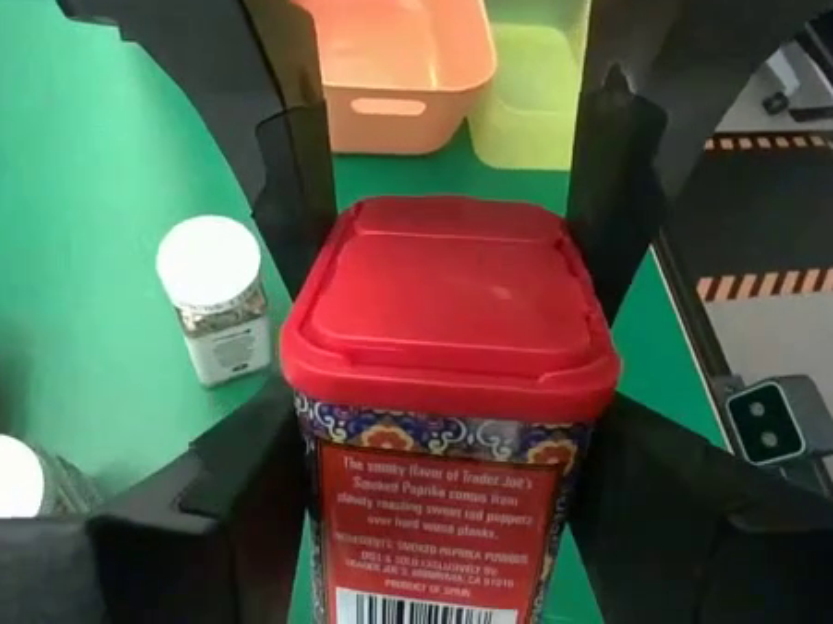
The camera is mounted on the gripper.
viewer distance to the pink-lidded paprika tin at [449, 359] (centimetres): 8
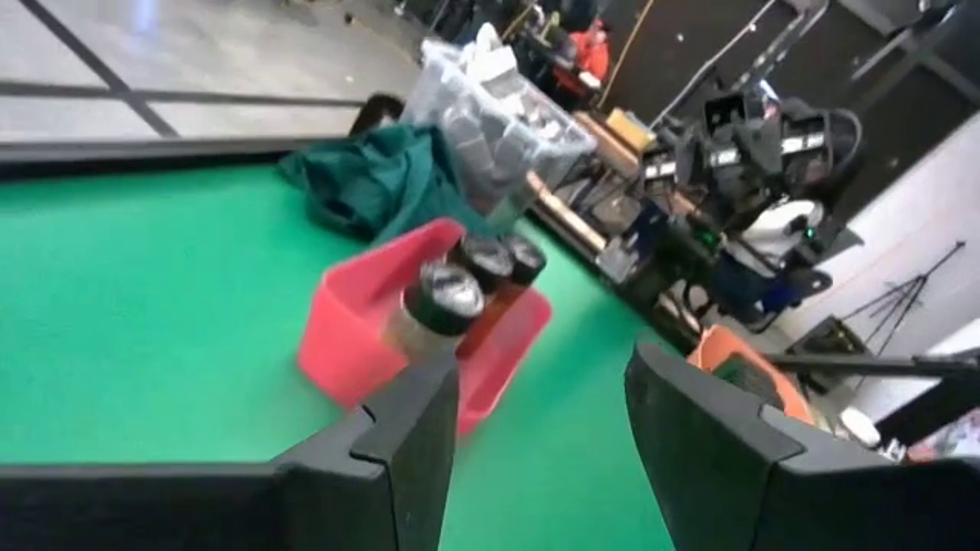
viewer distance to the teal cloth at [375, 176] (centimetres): 44
